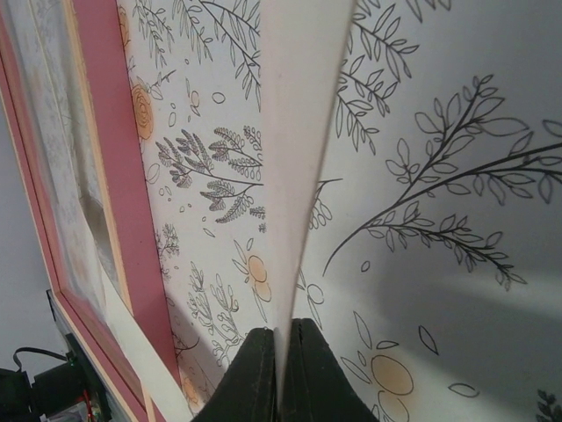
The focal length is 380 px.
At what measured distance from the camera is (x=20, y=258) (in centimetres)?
73.3

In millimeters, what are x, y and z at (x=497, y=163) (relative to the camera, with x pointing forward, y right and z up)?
(68, 38, 8)

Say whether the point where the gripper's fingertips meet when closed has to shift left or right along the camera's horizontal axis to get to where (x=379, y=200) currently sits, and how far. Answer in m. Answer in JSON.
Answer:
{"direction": "right", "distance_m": 0.024}

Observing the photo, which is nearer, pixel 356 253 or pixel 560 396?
pixel 560 396

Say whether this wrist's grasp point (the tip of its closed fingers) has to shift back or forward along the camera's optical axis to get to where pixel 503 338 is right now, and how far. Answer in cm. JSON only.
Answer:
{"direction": "back", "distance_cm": 2.1}

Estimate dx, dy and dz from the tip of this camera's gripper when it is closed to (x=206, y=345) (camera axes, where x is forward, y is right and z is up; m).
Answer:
(0.094, -0.037, -0.034)

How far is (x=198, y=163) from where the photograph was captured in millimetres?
152

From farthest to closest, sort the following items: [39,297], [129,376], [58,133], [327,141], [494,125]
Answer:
[39,297]
[58,133]
[129,376]
[327,141]
[494,125]

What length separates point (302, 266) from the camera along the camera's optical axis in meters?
0.116

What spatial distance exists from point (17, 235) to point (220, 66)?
78.8 centimetres

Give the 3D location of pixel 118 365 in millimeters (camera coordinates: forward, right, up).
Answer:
(329, -146, -138)

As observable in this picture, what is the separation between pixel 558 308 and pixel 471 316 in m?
0.016

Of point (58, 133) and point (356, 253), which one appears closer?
point (356, 253)

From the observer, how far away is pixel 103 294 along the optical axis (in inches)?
13.88

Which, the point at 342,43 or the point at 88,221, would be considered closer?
the point at 342,43

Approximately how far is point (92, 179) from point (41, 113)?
16.4cm

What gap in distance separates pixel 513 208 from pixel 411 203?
0.020 m

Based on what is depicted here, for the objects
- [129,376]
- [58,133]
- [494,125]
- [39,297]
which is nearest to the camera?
[494,125]

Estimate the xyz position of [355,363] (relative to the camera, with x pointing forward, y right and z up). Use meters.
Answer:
(0.109, 0.021, -0.044)

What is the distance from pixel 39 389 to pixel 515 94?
2.104 ft

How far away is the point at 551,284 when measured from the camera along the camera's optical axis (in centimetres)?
6.6

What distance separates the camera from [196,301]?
186mm

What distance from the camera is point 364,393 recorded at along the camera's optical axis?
0.108 meters

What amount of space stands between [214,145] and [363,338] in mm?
83

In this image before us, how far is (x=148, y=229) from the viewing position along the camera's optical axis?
8.04 inches

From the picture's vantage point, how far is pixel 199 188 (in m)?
0.155

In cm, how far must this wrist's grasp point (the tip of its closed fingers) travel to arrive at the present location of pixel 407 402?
3.7
